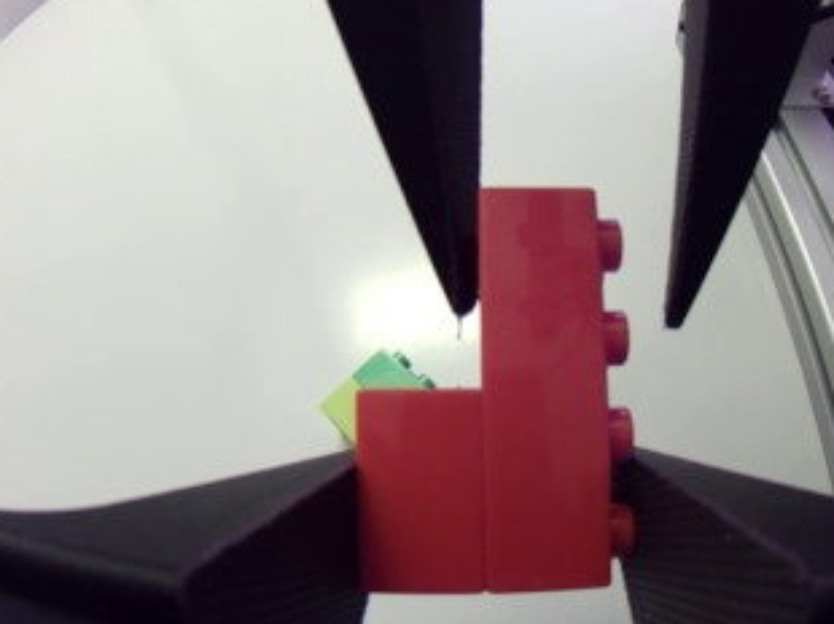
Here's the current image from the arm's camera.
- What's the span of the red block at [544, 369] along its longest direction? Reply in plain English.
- It comes to about 5.7cm.
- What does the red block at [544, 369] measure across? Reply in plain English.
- Close to 1.7cm.
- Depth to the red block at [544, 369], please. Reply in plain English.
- 8.3cm from the camera.
